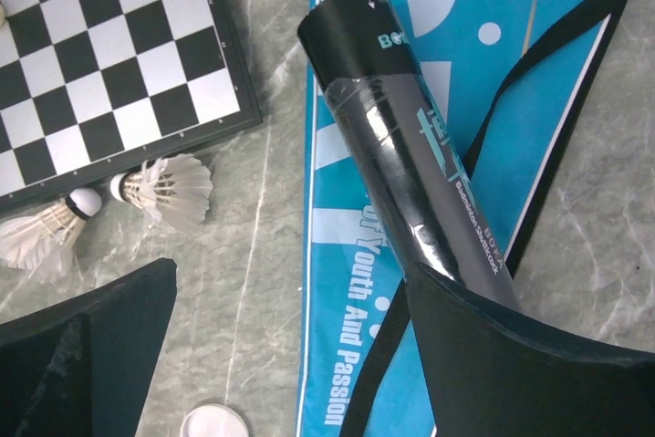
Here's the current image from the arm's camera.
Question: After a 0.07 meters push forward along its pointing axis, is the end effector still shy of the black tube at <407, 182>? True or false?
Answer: true

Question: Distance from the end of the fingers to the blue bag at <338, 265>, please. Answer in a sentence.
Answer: The blue bag at <338, 265> is located 0.176 meters from the end effector's fingertips.

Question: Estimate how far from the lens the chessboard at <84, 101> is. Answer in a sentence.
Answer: Seen from the camera, the chessboard at <84, 101> lies at a depth of 0.339 meters.

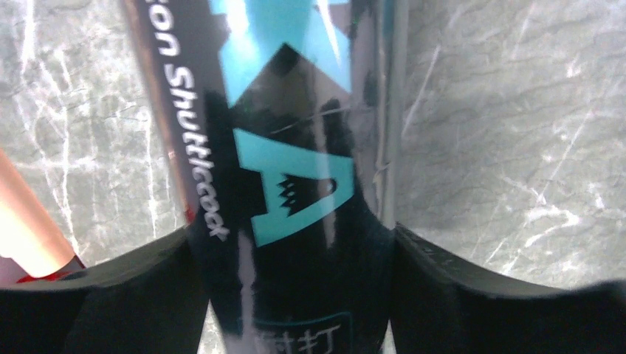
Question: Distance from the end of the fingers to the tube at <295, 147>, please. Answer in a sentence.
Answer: The tube at <295, 147> is located 0.083 meters from the end effector's fingertips.

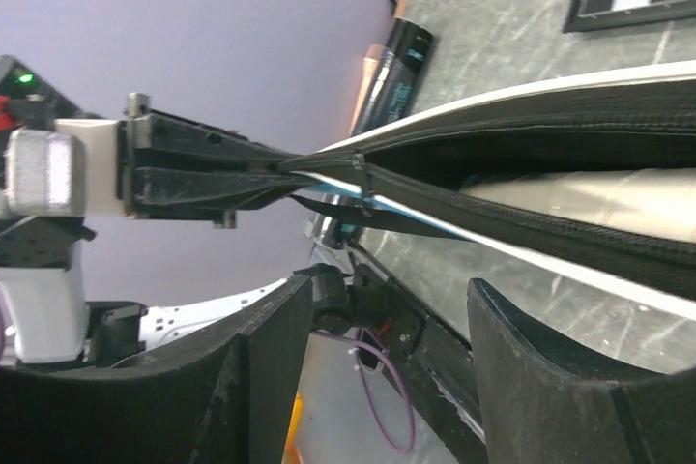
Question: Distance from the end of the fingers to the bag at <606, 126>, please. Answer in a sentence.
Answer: The bag at <606, 126> is located 0.085 meters from the end effector's fingertips.

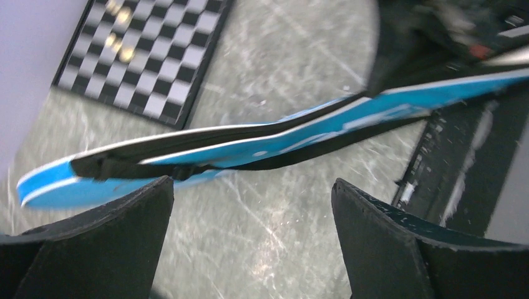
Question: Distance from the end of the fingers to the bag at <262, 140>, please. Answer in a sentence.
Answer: The bag at <262, 140> is located 0.125 meters from the end effector's fingertips.

